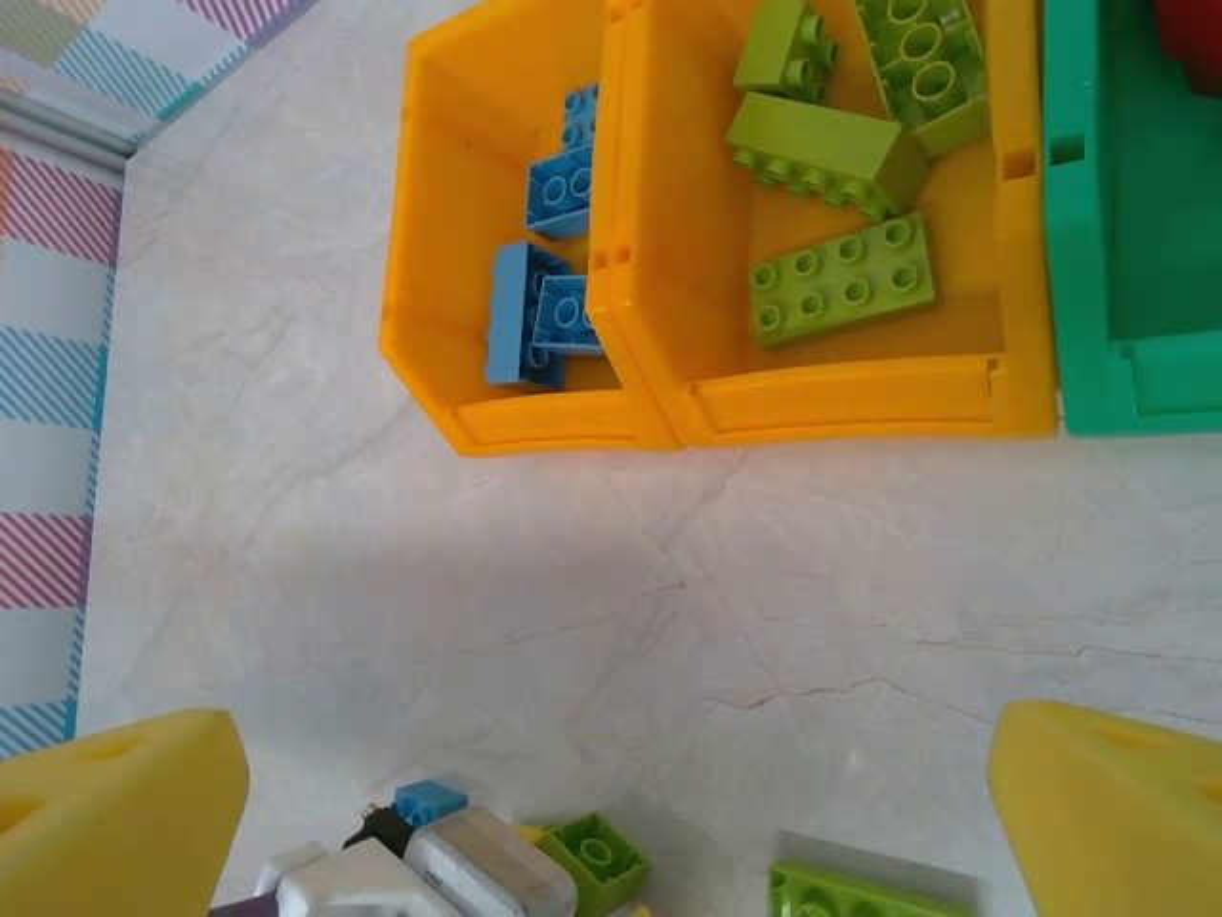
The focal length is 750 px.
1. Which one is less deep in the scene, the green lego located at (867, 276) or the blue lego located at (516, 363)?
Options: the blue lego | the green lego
the green lego
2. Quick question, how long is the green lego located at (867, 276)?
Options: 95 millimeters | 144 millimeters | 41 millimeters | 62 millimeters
62 millimeters
